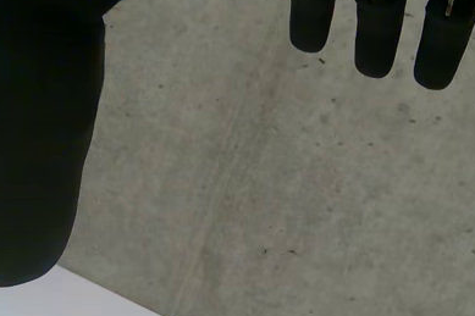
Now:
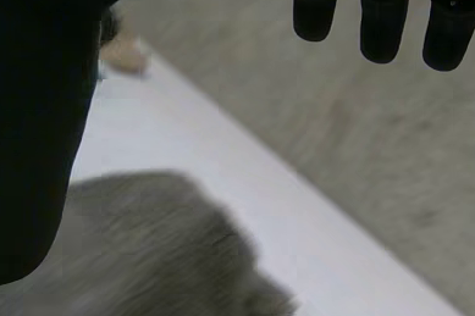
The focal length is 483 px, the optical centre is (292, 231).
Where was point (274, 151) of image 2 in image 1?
[154, 308]
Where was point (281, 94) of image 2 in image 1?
[148, 252]
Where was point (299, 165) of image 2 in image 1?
[183, 315]
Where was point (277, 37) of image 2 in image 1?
[132, 200]
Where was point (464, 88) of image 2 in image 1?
[315, 212]
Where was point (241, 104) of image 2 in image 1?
[109, 270]
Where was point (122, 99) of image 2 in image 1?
out of view
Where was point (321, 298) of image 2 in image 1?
out of view
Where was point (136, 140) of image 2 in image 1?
out of view
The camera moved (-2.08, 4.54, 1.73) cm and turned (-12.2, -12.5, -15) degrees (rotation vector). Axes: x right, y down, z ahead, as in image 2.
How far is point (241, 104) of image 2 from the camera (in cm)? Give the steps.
Match in image 1: (109, 270)
Lens distortion: small
Corrected for the turn = (109, 270) rotated by (12.2, 12.5, 15) degrees = (229, 135)
Disparity in y = 135 - 104 = 31 px
Pixels from centre = 135 - 231 = -96 px
Depth = (focal length * move down - pixels from centre * move ahead) / disparity = (483 * 4.54 - (-96) * 1.73) / 31 = (2192.82 - (-166.08)) / 31 = 2358.9 / 31 = 76.1 cm
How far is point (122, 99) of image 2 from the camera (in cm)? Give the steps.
Match in image 1: out of view, so can't triangulate
Depth ≈ 57.9 cm
